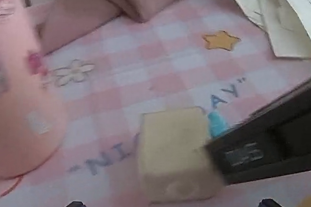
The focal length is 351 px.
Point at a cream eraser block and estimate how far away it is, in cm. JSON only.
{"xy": [173, 154], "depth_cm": 20.1}
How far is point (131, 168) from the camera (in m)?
0.23
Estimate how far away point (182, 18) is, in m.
0.36
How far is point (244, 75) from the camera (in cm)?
29.0
